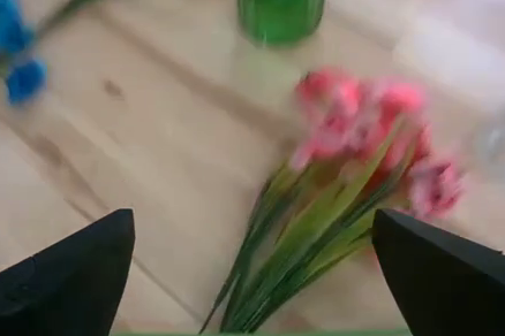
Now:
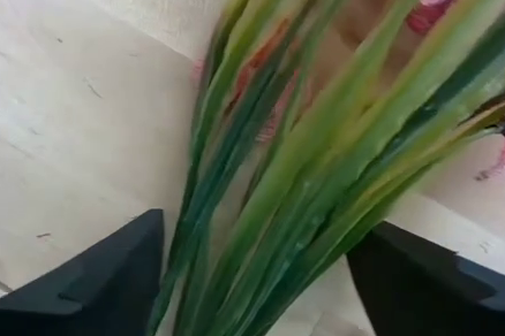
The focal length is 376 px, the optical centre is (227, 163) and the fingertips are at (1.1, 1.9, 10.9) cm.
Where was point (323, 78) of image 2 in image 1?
[306, 202]
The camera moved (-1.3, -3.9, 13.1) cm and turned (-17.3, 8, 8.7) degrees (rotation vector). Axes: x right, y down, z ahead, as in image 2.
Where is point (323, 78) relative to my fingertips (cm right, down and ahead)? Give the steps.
In image 1: (306, 202)
Lens distortion: small
Corrected for the turn = (306, 202) rotated by (17.3, -8, -8.7) degrees = (249, 79)
Shift in x = 249 - 323 = -74 px
Pixels from centre = 249 - 227 = 22 px
Depth = (focal length * move right - pixels from centre * move ahead) / shift = (376 * (-1.3) - 22 * 13.1) / (-74) = (-488.8 - 288.2) / (-74) = -777 / (-74) = 10.5 cm
Right of the camera = (x - centre x) * depth / focal length = (323 - 227) * 10.5 / 376 = 2.7 cm
Down from the camera = (y - centre y) * depth / focal length = (78 - 163) * 10.5 / 376 = -2.4 cm
Offset = (right, down, depth) - fingertips = (2.7, -2.4, 10.5) - (1.1, 1.9, 10.9) = (1.6, -4.3, -0.4) cm
Between the fingers? no
